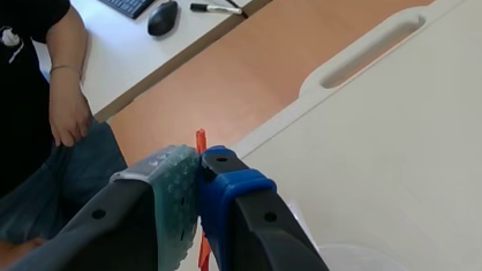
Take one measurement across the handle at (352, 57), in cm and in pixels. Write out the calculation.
Actual size ≈ 12.9 cm
Edges: (300, 94), (425, 8)
Size in pixels = √((425 - 300)² + (94 - 8)²) = 152 px
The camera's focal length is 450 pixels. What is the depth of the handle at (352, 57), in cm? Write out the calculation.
Depth = focal length · actual size / size in pixels = 450 · 12.9 / 152 = 38.2 cm
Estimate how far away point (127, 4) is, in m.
1.050
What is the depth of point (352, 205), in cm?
30.7
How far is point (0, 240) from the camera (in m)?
0.961
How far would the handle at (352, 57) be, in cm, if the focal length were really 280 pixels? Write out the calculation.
Depth = focal length · actual size / size in pixels = 280 · 12.9 / 152 = 23.8 cm
